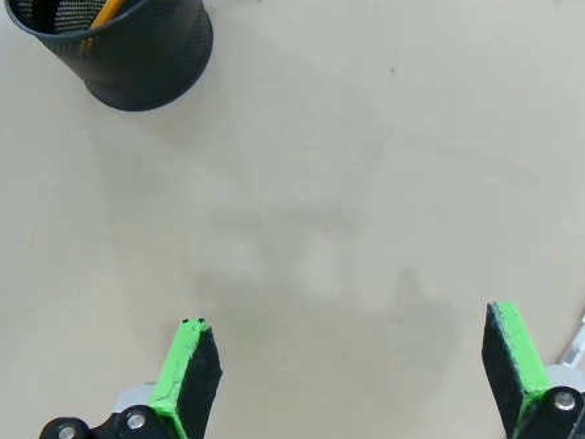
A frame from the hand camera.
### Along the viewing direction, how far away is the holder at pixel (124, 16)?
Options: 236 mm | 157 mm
157 mm

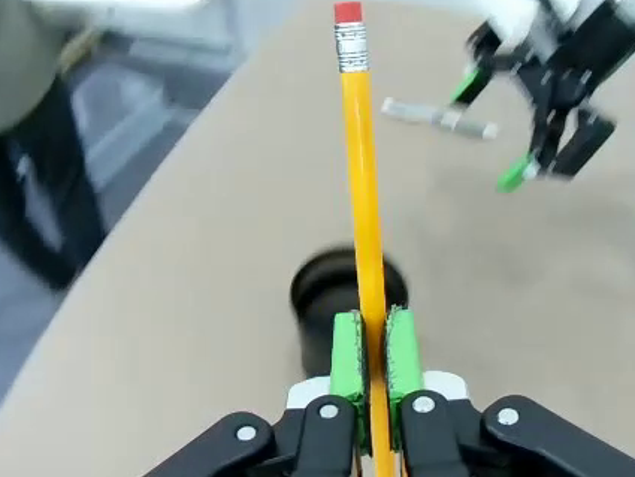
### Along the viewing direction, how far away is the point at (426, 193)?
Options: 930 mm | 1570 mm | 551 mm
551 mm

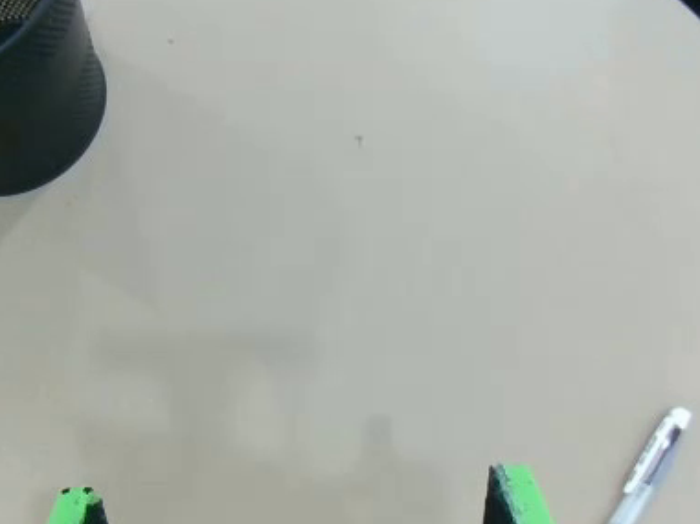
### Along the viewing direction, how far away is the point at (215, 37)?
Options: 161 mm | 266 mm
266 mm

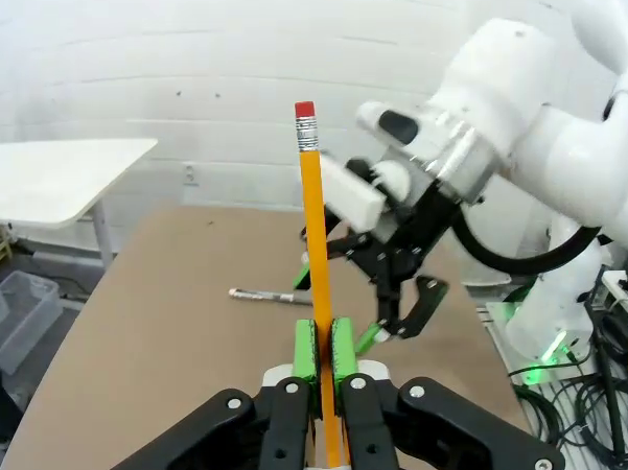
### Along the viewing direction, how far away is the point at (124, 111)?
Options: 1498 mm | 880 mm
1498 mm

